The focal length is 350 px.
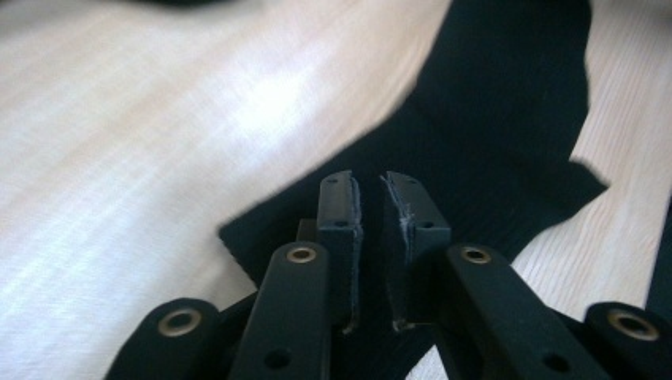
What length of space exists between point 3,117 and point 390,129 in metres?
0.138

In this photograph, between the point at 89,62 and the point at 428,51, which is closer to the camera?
the point at 89,62

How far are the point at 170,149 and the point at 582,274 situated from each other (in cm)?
16.8

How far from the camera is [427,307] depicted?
2.96 inches

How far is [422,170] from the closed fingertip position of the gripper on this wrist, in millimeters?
24

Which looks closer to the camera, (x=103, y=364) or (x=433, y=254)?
(x=433, y=254)

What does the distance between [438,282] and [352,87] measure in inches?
4.17

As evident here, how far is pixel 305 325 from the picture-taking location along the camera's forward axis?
5.2cm

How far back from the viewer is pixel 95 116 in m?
0.126

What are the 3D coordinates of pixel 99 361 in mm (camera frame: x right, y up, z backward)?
(-67, -48, -96)

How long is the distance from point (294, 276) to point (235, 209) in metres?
0.062

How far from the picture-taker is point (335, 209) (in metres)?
0.081

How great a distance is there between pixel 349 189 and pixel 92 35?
0.131 m

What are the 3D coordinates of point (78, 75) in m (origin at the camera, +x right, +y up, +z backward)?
(-0.099, 0.044, -0.131)

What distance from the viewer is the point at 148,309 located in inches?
4.09

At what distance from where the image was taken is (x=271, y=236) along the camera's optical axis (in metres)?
0.106

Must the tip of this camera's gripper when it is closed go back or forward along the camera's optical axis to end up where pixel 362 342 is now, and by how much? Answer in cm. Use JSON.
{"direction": "back", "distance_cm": 2.6}

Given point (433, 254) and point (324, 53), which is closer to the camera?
point (433, 254)

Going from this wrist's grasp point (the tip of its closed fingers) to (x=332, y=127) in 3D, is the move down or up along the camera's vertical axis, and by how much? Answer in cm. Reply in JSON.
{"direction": "up", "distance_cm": 3.4}

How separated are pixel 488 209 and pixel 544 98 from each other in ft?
0.248

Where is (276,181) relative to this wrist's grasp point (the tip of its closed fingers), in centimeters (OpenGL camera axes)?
(-3.2, 1.1, -1.4)

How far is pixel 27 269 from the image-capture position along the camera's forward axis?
0.102 m

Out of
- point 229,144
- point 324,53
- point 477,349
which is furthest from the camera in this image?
point 324,53

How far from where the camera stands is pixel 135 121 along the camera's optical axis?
0.420 ft

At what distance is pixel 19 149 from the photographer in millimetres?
116

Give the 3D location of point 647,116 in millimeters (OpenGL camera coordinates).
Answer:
(171, 41, -187)

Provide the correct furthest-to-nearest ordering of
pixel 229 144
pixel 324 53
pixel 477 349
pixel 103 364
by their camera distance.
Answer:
pixel 324 53
pixel 229 144
pixel 103 364
pixel 477 349
